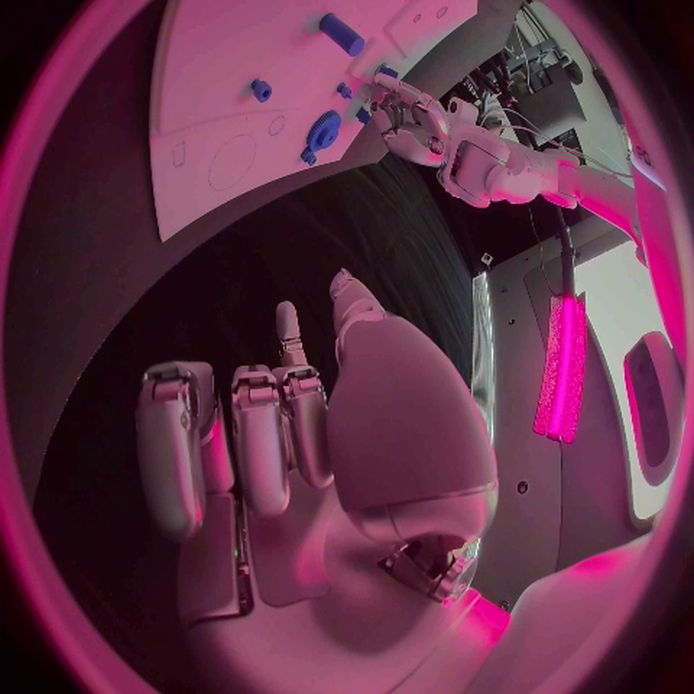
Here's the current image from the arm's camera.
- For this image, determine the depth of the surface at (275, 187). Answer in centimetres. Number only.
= 28.1
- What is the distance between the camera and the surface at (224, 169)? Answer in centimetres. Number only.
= 15.5
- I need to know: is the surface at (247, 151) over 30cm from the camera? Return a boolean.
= false
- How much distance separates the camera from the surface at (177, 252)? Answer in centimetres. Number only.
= 18.9
